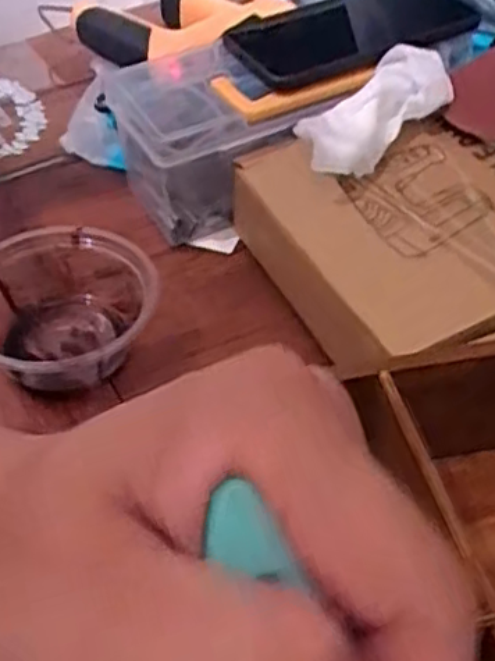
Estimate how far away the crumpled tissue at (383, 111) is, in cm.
47.3
